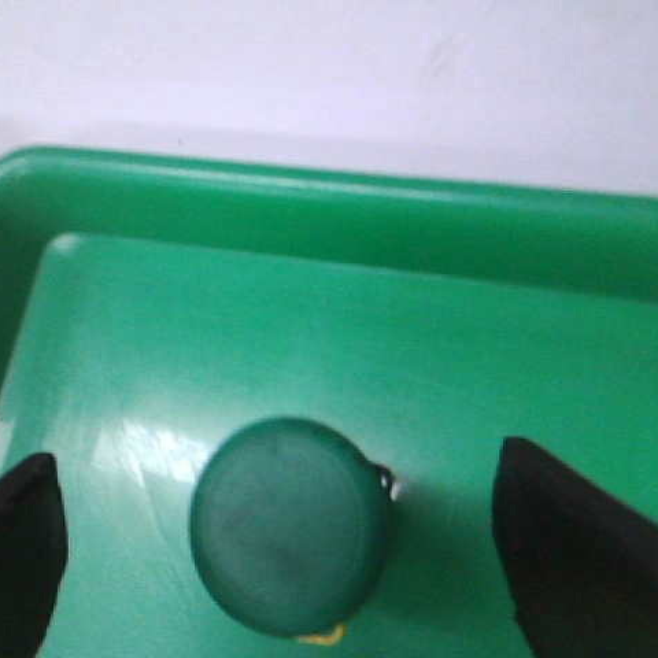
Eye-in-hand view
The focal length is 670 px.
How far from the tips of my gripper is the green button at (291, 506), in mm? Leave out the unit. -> 13
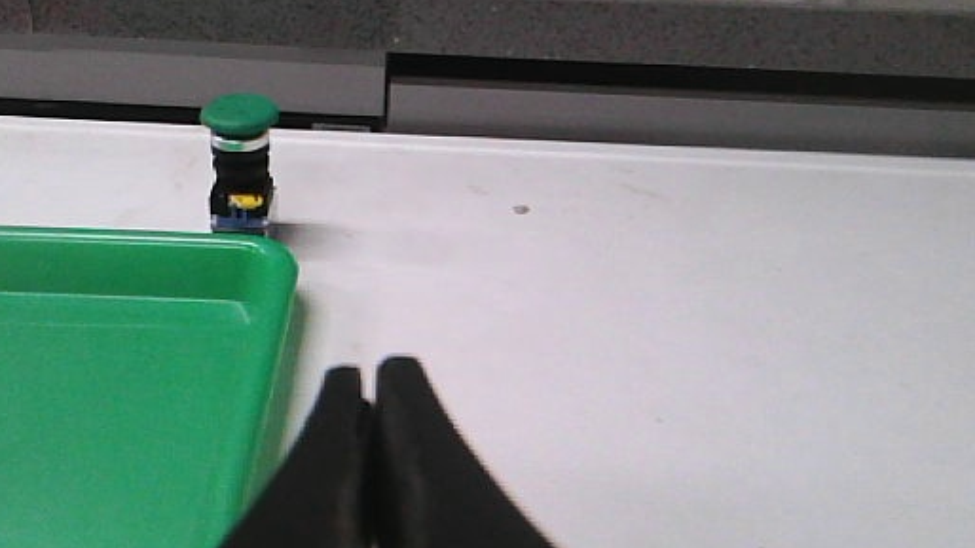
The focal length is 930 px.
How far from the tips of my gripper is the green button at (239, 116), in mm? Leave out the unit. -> 340
